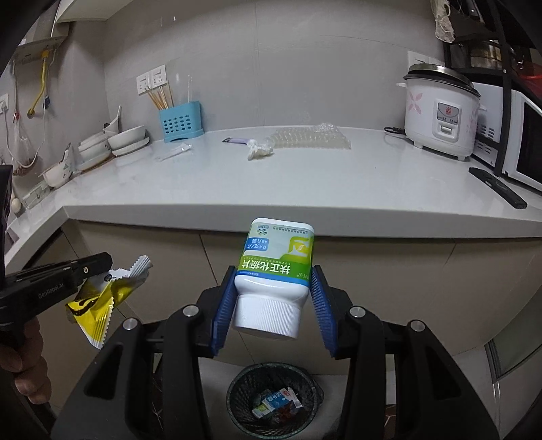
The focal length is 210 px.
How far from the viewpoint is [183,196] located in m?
0.256

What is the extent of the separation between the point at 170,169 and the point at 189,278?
217mm

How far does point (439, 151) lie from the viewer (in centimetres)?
39.2

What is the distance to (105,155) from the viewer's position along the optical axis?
1.991ft

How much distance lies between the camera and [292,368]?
1.779 feet

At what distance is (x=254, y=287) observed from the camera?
0.101 m

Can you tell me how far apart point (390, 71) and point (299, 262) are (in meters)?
0.744

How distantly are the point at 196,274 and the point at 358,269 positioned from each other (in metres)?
0.271

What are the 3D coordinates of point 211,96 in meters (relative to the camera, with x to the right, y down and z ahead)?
(-0.235, -0.452, 0.637)

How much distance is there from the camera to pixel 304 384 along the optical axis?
52.1cm

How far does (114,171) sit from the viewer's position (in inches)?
17.65

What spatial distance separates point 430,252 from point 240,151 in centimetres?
39.8

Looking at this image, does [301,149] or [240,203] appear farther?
[301,149]

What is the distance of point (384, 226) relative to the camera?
0.212 m

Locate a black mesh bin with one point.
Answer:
[273, 395]

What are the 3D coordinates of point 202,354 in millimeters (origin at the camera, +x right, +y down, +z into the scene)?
(-27, 48, 60)

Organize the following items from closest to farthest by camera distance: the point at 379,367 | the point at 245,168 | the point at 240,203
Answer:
1. the point at 379,367
2. the point at 240,203
3. the point at 245,168

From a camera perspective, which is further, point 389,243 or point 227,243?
point 227,243
